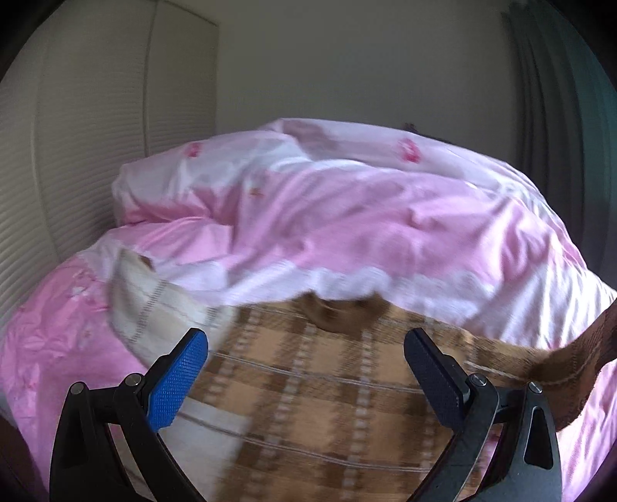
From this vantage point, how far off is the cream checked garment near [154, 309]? 28.5 cm.
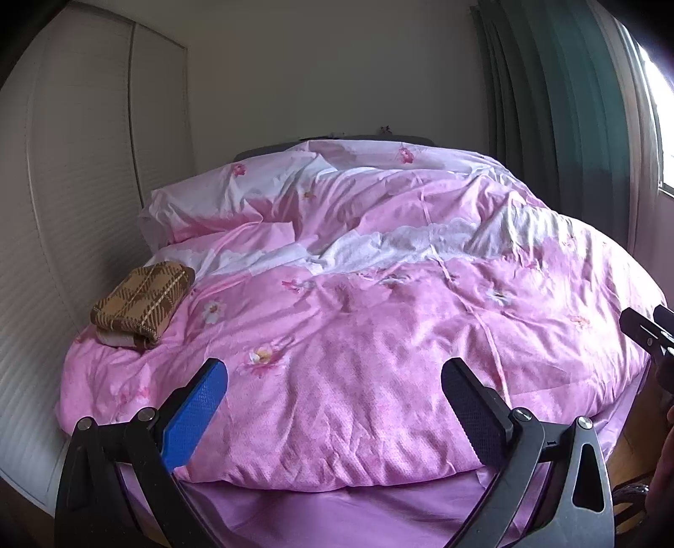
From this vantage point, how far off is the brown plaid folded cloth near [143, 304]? 42.5 cm.
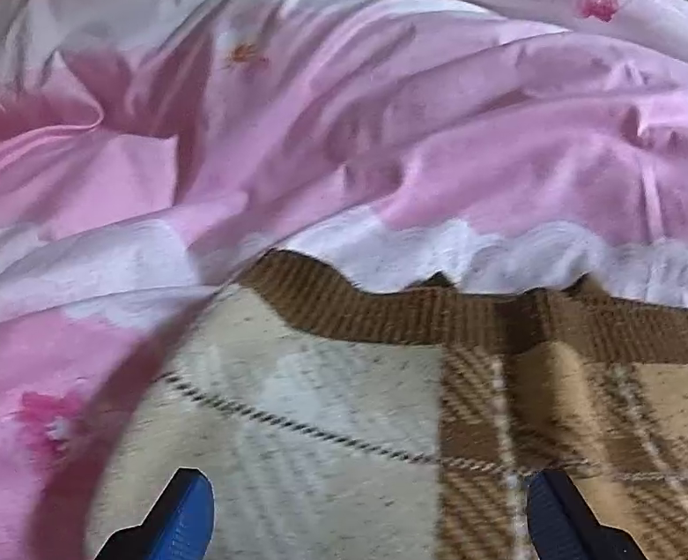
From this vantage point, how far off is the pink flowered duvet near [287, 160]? 44.4 cm.
